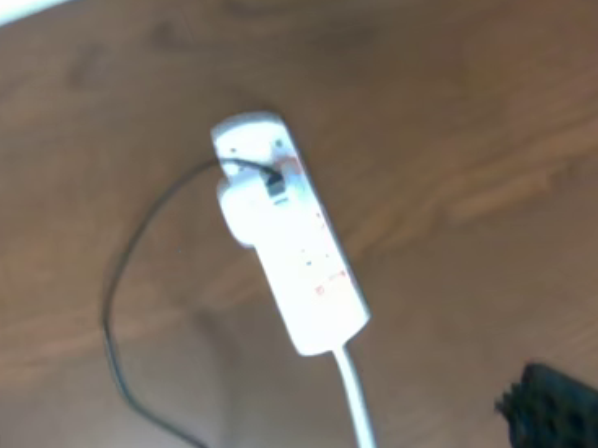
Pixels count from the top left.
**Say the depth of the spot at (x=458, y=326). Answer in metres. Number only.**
0.473

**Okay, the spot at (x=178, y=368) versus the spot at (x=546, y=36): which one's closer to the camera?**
spot at (x=178, y=368)

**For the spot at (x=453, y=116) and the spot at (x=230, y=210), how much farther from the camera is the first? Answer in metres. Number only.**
0.087

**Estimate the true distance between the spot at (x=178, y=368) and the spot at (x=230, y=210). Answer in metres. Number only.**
0.148

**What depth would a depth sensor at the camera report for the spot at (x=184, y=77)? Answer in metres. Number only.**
0.508

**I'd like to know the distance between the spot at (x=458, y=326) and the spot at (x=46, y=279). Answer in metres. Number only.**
0.369

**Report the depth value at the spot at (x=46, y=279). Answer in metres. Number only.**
0.460

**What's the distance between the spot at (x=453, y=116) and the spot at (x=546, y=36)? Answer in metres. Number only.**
0.121

